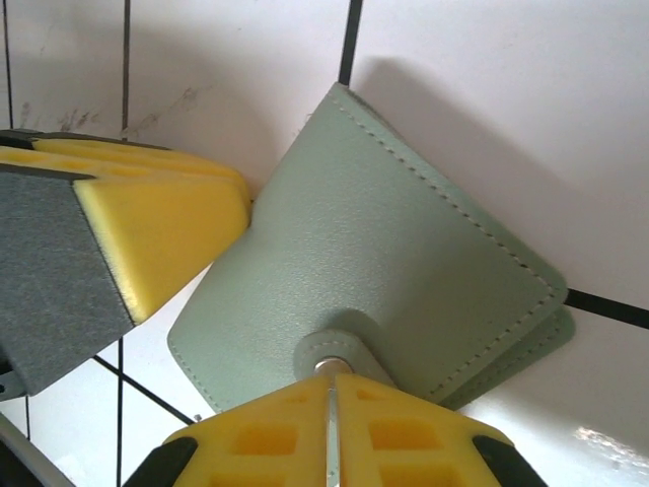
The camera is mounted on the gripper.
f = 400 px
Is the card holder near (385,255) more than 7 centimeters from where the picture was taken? yep
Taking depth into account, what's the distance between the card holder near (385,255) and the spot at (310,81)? 5.7 centimeters
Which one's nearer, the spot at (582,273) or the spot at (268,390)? the spot at (582,273)
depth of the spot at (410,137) 10.4 centimeters
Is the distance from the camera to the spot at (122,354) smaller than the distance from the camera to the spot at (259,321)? nope
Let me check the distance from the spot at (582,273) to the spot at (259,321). 8.3 centimeters
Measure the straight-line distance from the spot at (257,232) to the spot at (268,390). 4.7 centimeters
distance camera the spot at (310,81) 11.6 centimeters
